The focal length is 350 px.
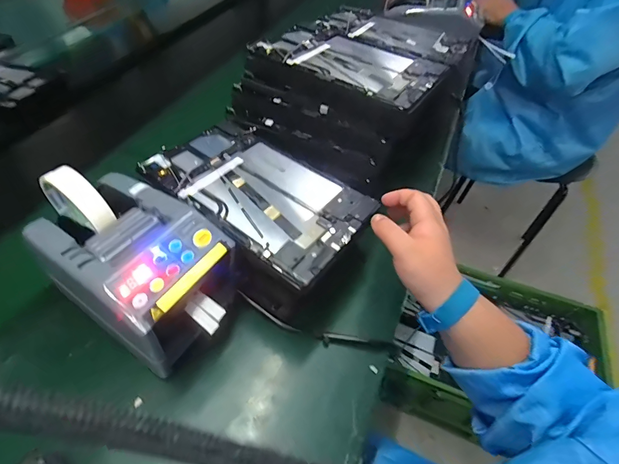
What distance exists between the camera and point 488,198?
1.589 metres

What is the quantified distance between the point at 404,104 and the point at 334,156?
10.8 cm

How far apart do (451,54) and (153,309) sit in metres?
0.582

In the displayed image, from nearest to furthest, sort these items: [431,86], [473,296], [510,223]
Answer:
[473,296], [431,86], [510,223]

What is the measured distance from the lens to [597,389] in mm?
312

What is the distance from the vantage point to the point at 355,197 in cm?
40.0

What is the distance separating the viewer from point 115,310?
0.247 meters

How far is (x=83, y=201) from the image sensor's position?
28.4cm

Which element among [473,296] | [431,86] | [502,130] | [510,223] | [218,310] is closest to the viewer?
[218,310]

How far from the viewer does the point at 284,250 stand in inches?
13.18

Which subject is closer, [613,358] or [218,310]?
[218,310]

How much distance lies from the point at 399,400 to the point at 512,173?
2.314 feet

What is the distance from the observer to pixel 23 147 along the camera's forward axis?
105.9cm

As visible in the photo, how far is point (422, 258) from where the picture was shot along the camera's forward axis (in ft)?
1.084

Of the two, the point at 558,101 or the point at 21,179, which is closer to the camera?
the point at 558,101

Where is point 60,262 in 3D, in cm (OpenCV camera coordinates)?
(-20.0, 2.4, 26.0)

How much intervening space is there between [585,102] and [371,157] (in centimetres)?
71.4

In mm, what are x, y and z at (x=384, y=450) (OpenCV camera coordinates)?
(97, 292, 486)

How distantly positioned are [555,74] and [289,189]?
30.41 inches

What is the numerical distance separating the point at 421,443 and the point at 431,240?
0.933 meters

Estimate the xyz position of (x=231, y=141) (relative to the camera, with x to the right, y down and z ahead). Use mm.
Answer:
(-99, -113, 431)

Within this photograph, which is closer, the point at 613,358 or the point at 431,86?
the point at 431,86

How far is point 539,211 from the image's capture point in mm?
1476
